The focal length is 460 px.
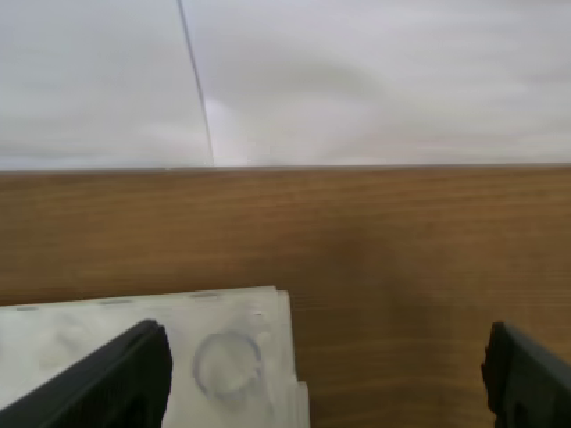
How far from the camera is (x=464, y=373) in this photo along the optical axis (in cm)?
23.8

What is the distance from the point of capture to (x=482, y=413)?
0.224 m

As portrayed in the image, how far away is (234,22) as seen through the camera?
25.2cm

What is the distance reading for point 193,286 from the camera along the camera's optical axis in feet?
0.901

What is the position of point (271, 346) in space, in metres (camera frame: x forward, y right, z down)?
(0.159, -0.004, 0.046)

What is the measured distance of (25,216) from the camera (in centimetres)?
31.9

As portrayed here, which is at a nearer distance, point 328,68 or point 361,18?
point 361,18

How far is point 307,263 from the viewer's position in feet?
0.937

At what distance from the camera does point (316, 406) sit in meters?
0.232

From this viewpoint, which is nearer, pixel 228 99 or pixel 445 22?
pixel 445 22

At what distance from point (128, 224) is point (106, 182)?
1.77 inches

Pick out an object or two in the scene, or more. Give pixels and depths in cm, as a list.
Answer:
- rack (259, 387): 15.1 cm

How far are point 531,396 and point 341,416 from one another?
171 millimetres

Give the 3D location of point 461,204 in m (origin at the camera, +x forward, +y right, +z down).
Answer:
(0.312, 0.125, -0.006)

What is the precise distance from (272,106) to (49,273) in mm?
171

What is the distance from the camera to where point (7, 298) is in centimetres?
27.9

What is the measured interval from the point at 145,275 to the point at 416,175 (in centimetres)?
19.8

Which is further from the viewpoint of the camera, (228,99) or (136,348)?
(228,99)
